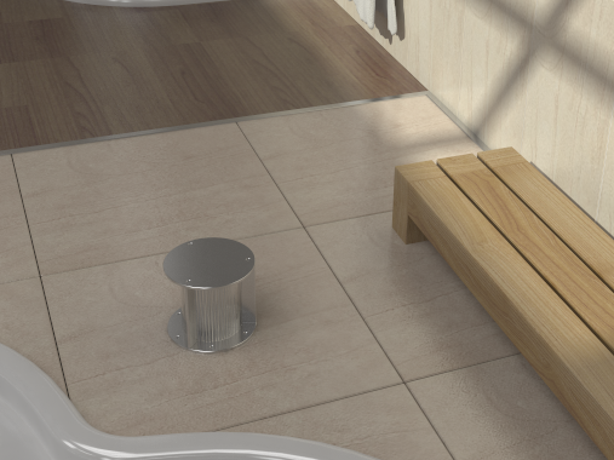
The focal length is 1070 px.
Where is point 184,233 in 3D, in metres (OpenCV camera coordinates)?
(-0.24, 0.00, 2.14)

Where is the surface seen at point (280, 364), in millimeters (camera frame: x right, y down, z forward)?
(-41, 219, 1793)

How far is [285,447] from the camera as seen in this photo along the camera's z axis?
5.26 feet

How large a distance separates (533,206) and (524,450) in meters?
0.51

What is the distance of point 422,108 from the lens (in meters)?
2.62

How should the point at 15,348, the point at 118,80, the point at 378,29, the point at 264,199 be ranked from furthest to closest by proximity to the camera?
1. the point at 378,29
2. the point at 118,80
3. the point at 264,199
4. the point at 15,348

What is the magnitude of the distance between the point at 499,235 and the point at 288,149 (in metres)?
0.71

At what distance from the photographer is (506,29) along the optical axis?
2250mm

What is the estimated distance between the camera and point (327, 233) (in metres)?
2.13

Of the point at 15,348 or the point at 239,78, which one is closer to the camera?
the point at 15,348

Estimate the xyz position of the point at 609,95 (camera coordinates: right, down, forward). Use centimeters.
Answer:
(56, -25, 192)

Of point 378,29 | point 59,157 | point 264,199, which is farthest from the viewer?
point 378,29

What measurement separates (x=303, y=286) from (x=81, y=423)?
491 mm

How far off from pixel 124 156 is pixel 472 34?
0.83 meters

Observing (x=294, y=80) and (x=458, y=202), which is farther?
(x=294, y=80)

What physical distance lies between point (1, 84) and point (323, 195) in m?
0.95

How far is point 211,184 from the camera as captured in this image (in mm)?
2296

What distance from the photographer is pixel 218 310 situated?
5.93 ft

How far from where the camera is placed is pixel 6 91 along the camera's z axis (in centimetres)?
268

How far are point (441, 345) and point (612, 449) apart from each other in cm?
41

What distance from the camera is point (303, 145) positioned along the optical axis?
96.3 inches

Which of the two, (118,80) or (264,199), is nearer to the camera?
(264,199)

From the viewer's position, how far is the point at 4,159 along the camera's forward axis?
2.39 metres
